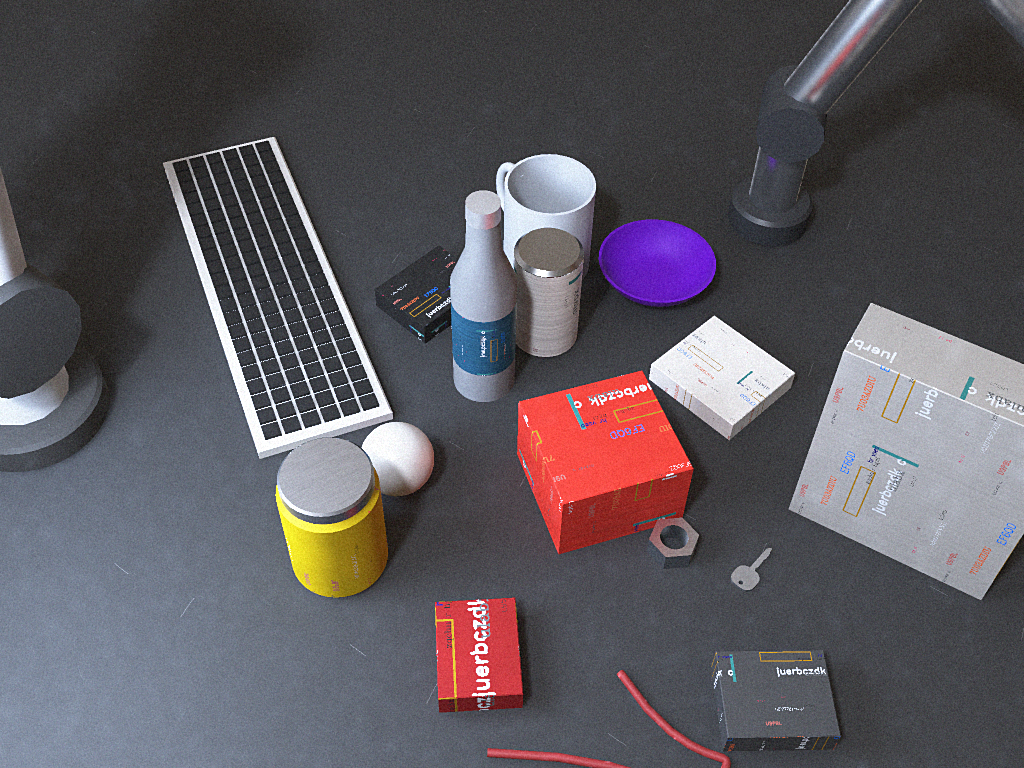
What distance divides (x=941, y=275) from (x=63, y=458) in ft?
2.979

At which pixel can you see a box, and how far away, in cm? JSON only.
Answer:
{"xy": [721, 377], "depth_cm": 115.7}

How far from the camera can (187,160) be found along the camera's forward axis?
1362 mm

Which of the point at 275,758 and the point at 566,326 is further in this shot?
the point at 566,326

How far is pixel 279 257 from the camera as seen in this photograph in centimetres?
126.6

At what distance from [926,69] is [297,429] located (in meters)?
0.931

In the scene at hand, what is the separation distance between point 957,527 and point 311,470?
52.8 centimetres

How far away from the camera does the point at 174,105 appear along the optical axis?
1.446 metres

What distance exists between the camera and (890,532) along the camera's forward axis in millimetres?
1037

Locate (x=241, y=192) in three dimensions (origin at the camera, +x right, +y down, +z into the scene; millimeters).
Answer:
(-298, -211, 1325)

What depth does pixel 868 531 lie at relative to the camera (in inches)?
41.40

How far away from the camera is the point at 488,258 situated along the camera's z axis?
3.394 ft

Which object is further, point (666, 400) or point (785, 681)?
point (666, 400)

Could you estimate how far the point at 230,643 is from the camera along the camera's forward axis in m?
0.999

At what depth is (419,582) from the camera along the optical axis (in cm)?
103.8

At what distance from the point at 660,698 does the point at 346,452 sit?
0.323 metres

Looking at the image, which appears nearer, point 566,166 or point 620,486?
point 620,486

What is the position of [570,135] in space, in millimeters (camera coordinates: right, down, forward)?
(69, -294, 1421)
